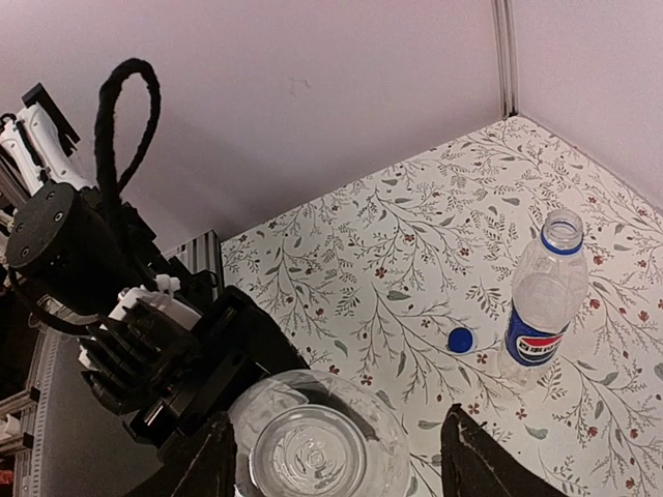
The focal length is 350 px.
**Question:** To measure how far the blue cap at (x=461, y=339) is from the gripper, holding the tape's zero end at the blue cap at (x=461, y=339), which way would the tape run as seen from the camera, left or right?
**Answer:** left

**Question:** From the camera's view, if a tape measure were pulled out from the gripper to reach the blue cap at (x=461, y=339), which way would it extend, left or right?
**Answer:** right

